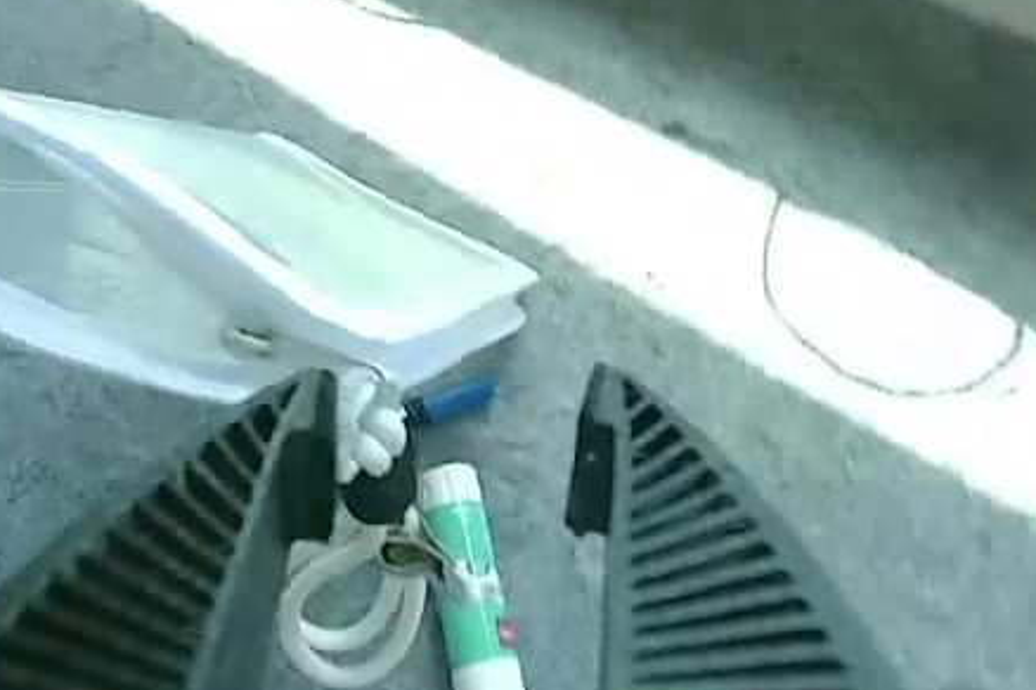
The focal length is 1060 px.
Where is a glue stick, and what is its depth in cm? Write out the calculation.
Position in the image: (476, 627)
Opposite edges: (440, 614), (505, 601)
Size in pixels = sqrt((505 - 440)^2 + (614 - 601)^2) = 66 px
Real size ≈ 1.9 cm
Distance from the camera = focal length * real size / size in pixels = 1060 * 1.9 / 66 = 30.5 cm
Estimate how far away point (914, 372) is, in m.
0.376
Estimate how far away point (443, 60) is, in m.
0.461
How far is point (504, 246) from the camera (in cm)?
40.4
